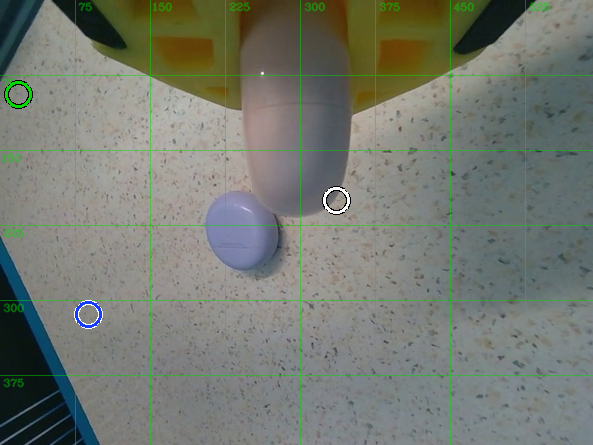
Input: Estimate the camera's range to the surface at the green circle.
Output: 33.2 cm.
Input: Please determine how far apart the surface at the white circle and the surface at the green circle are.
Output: 33.0 cm.
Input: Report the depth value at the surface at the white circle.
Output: 19.7 cm.
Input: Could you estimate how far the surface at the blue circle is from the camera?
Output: 37.4 cm.
